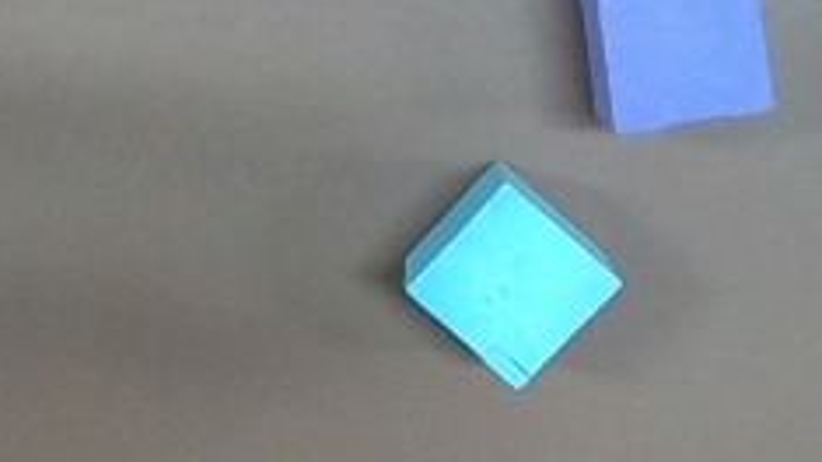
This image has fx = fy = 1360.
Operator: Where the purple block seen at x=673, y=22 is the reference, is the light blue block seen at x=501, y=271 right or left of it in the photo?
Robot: left
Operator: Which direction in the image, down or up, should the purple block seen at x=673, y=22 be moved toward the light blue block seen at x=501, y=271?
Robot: down
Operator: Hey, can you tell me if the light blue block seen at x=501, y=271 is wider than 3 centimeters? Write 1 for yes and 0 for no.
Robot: 1
